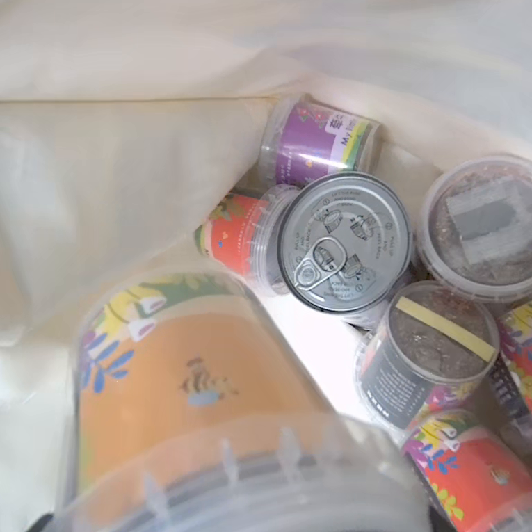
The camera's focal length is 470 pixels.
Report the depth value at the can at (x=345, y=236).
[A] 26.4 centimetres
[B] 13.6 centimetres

A

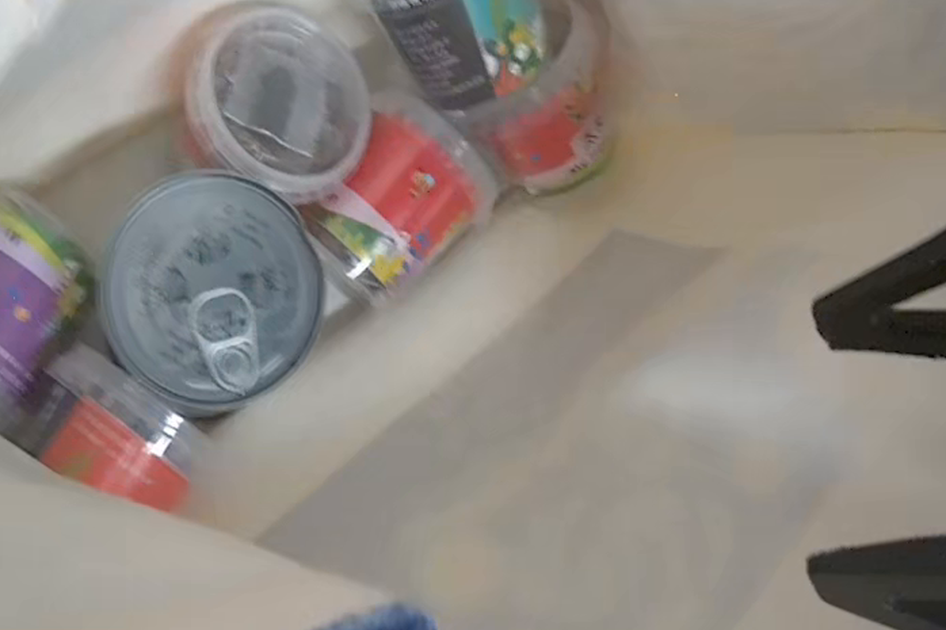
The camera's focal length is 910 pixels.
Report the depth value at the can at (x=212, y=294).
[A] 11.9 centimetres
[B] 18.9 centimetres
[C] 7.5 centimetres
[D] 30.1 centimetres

D

